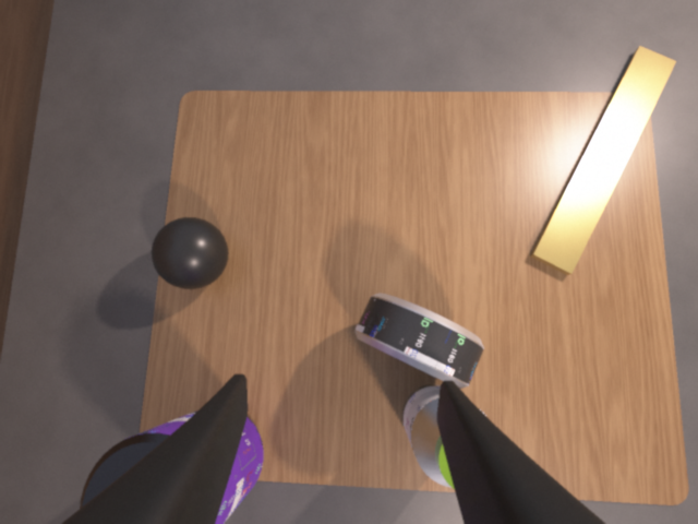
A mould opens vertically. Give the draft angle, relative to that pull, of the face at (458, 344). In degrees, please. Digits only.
62
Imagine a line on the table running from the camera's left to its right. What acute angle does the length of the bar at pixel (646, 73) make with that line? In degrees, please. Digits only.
60
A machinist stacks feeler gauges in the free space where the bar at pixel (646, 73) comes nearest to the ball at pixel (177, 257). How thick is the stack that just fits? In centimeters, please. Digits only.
24
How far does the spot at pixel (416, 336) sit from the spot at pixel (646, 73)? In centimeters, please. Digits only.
31
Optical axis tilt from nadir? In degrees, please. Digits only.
11
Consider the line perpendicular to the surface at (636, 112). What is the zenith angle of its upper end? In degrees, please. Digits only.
0
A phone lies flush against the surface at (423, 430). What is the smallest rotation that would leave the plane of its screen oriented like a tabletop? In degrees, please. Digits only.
67
